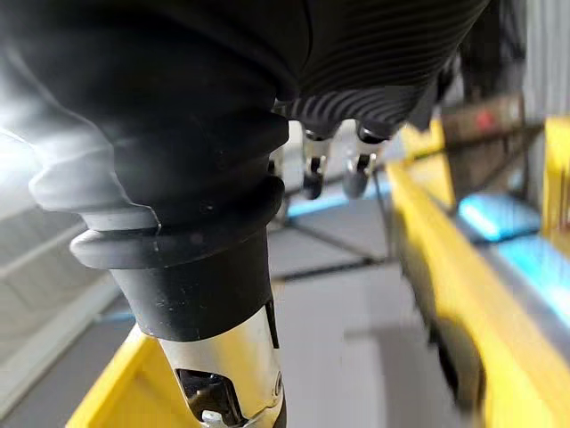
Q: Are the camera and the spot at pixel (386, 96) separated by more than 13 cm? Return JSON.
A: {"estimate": false}
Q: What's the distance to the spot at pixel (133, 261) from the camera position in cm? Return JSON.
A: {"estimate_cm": 6.2}
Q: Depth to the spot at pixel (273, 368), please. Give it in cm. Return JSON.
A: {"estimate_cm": 10.6}
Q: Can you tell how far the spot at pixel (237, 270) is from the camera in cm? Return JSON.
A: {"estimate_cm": 7.6}
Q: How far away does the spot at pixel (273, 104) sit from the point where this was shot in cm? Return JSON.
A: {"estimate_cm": 7.3}
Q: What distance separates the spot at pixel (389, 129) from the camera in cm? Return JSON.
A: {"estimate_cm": 11.8}
